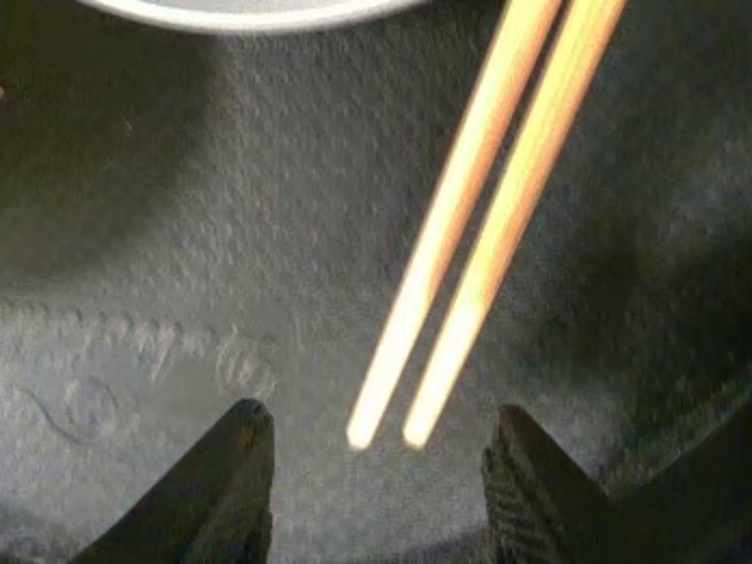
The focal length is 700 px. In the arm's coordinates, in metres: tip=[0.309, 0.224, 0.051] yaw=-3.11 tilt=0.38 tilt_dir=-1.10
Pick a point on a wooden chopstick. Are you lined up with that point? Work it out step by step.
Wooden chopstick: pixel (463, 323)
Where the gripper would land: (419, 320)
Gap right in the image ≈ 0.010 m
Gap up in the image ≈ 0.000 m
Image right, in the arm's axes = (cos(yaw), sin(yaw)) = (cos(-3.11), sin(-3.11)) = (-1.000, -0.032)
Image up, in the arm's axes = (-sin(yaw), cos(yaw)) = (0.032, -1.000)
Move = gap right × image right + gap up × image up = 0.010 × (-1.000, -0.032) + 0.000 × (0.032, -1.000) = (-0.010, 0.000) m
Goal = tip + move = (0.309, 0.224) + (-0.010, 0.000) = (0.299, 0.224) m
Distance to move = √((-0.010)² + 0.000²) = 0.010 m
Lined up (within 0.02 m)? 0.010 < 0.02, so yes
